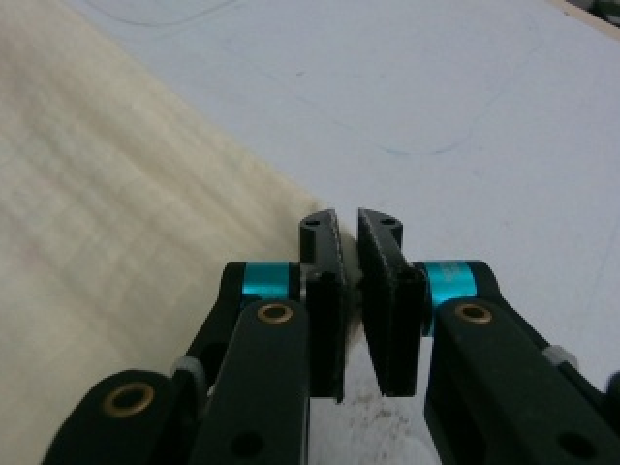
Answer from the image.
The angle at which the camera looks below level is 56°.
